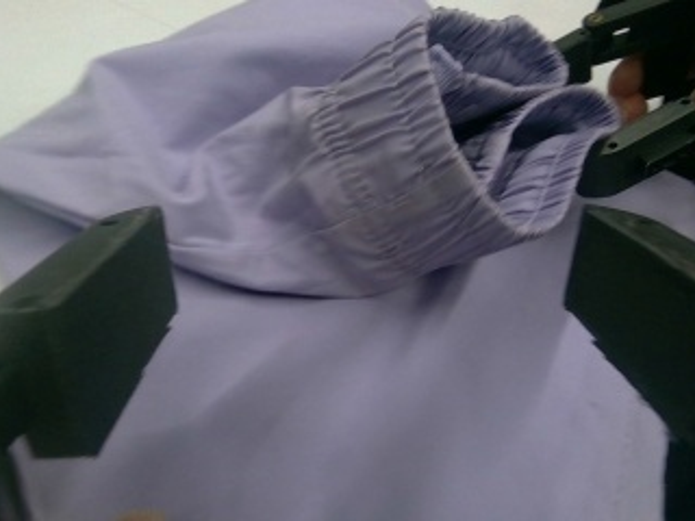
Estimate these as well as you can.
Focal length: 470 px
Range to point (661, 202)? 22.4 cm.
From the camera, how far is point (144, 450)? 11.6 cm.
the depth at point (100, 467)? 11.2 cm.
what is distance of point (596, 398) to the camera 14.9 cm.
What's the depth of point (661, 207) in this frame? 22.3 cm.
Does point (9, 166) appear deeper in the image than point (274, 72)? No.
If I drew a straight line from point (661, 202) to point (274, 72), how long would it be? 18.9 cm.
